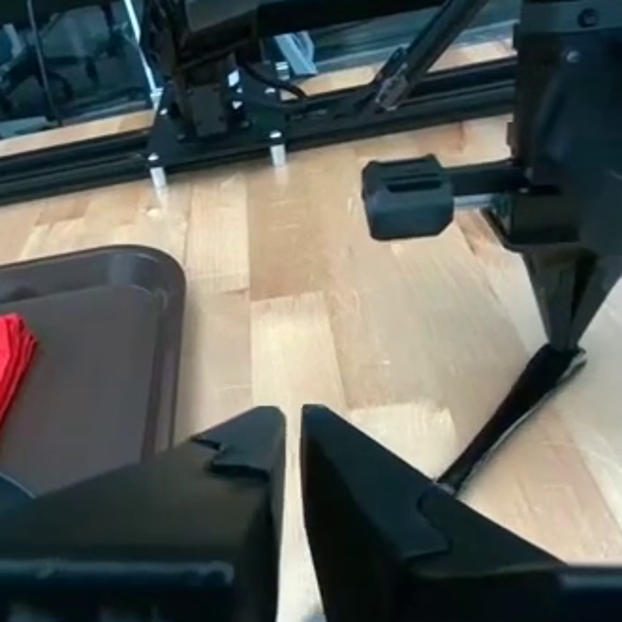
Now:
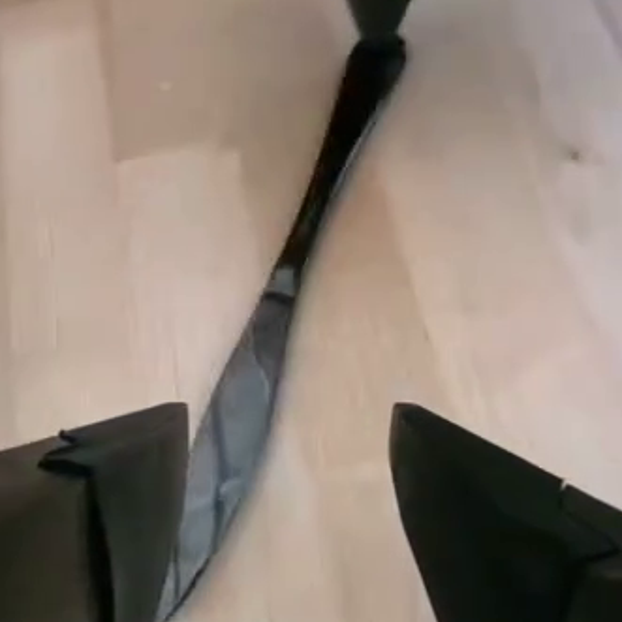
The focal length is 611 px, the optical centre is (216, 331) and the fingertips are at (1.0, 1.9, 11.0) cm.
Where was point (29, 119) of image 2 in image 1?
[275, 373]
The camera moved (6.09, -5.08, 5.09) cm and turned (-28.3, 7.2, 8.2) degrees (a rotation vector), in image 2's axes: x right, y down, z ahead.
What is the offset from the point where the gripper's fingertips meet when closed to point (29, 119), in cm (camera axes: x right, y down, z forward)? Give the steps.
Same point in image 1: (275, 373)
Lens distortion: small
Without the rotation = (275, 373) rotated by (28.3, -7.2, -8.2) degrees = (181, 51)
Parallax in x = 181 - 29 = 152 px
Pixels from centre = 181 - 216 = -35 px
Depth = (focal length * move right - pixels from centre * move ahead) / parallax = (611 * 6.09 - (-35) * 5.09) / 152 = (3720.99 - (-178.15)) / 152 = 3899.14 / 152 = 25.7 cm
Right of the camera = (x - centre x) * depth / focal length = (29 - 216) * 25.7 / 611 = -7.9 cm
Down from the camera = (y - centre y) * depth / focal length = (119 - 331) * 25.7 / 611 = -8.9 cm
From the fingertips = (right, down, depth) - fingertips = (-7.9, -8.9, 25.7) - (1.0, 1.9, 11.0) = (-8.9, -10.8, 14.7) cm
Would closing now pinch that exact spot? no
